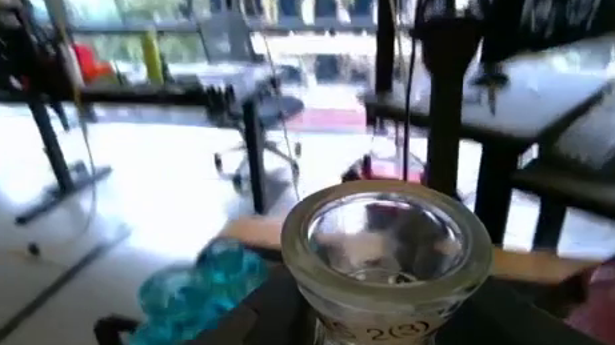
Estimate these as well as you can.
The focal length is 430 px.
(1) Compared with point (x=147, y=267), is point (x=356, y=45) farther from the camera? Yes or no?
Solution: Yes
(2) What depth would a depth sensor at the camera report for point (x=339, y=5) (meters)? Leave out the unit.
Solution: 3.1
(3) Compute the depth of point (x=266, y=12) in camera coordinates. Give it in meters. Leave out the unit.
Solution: 3.2
